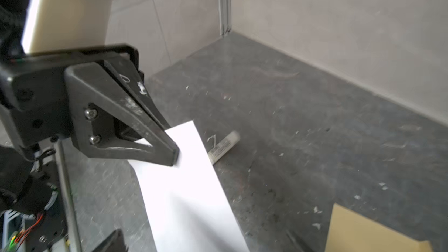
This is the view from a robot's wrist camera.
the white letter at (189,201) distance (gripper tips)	4.1 centimeters.
